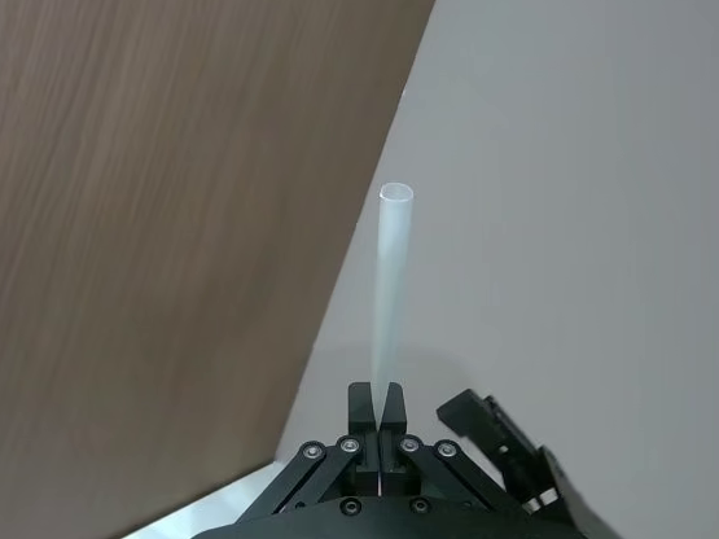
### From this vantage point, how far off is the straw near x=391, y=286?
The depth is 14.3 cm.

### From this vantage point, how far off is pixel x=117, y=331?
The depth is 41.7 cm.

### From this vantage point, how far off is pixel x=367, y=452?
The depth is 15.0 cm.

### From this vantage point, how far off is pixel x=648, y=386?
The depth is 58.6 cm.

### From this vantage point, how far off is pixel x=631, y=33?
The depth is 58.2 cm.

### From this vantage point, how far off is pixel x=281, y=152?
The depth is 52.9 cm.

